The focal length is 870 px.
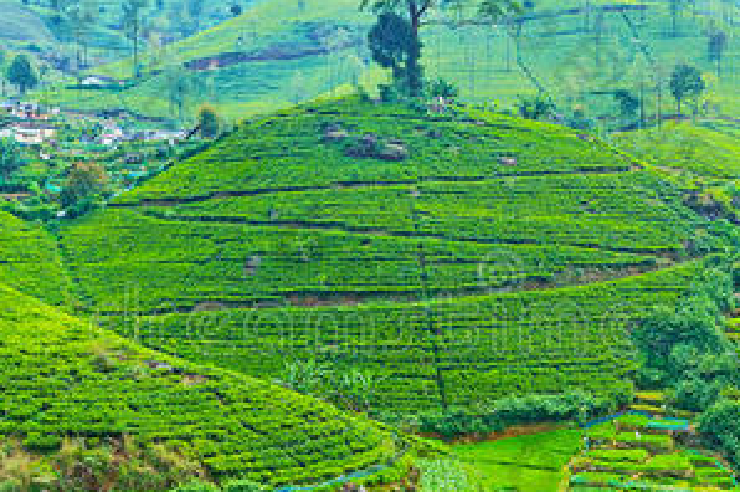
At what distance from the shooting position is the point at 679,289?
5549 centimetres

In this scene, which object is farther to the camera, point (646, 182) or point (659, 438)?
point (646, 182)

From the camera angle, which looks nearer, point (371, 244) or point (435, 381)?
point (435, 381)

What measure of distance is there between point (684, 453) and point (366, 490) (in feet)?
58.5

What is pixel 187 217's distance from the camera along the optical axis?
65.4 meters

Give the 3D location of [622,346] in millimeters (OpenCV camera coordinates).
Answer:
(14826, 5937, 50584)

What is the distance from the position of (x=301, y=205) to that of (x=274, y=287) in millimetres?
10958

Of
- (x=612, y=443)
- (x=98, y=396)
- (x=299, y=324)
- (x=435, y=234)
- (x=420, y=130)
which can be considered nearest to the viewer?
(x=98, y=396)

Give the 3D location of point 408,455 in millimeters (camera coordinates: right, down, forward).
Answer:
(1607, 8760, 35677)

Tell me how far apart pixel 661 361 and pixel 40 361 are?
110 feet

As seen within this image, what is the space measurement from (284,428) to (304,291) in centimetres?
2153

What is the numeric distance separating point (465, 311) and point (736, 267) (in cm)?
1913

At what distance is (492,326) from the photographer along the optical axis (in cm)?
5199

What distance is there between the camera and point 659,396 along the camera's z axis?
1866 inches

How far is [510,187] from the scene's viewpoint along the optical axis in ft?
225

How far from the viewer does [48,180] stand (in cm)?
7750

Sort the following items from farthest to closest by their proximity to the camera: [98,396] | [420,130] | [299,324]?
[420,130], [299,324], [98,396]

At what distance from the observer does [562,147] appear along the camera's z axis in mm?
75393

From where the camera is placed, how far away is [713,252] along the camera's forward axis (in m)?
61.4

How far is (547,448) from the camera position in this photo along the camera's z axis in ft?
136

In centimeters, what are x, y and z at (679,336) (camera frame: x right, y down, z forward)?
(1810, 533, 5034)

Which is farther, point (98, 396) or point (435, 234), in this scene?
point (435, 234)

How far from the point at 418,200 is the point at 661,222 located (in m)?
18.2
